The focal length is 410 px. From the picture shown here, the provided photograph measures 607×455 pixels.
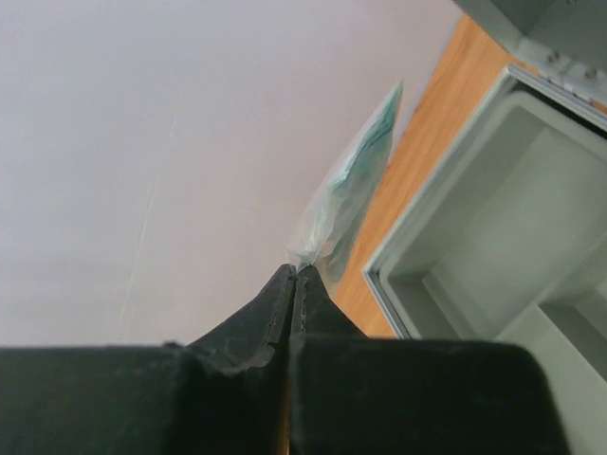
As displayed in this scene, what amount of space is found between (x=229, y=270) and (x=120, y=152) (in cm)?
17.8

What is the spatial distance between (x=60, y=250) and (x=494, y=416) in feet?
1.388

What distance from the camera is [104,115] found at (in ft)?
1.081

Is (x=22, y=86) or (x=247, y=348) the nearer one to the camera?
(x=247, y=348)

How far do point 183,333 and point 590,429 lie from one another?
0.416m

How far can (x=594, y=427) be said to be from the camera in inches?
7.23

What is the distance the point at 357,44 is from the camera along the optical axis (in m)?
0.374

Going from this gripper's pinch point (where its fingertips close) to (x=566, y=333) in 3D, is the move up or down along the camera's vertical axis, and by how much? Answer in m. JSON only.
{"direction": "down", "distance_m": 0.030}

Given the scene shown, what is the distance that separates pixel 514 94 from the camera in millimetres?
209

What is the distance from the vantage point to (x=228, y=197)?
1.355 ft

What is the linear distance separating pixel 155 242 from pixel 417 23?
33.4 cm

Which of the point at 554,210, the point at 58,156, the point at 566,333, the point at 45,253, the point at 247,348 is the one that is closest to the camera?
the point at 247,348

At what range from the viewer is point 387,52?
0.389 meters

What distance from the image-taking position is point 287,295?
0.111 m

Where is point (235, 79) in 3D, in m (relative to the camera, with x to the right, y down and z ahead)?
(-0.059, -0.129, 0.352)

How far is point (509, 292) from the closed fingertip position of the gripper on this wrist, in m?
0.146

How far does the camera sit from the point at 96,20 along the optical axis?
29.4 cm

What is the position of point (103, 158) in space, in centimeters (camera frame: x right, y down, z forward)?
(-17.0, -5.9, 34.8)

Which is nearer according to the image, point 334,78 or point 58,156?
point 58,156

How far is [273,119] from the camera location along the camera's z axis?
1.265 ft

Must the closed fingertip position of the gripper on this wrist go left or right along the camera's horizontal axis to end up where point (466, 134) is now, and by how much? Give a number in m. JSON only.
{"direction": "right", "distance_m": 0.095}

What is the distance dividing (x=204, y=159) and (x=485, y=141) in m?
0.251

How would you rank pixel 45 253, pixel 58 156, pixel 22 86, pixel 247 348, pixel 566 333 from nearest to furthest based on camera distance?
pixel 247 348
pixel 566 333
pixel 22 86
pixel 58 156
pixel 45 253

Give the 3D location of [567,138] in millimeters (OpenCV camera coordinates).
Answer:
(139, -47, 210)

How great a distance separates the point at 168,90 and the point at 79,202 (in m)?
0.128

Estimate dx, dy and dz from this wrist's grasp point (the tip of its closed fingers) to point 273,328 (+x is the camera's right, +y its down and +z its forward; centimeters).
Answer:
(-0.3, 0.5, -6.1)
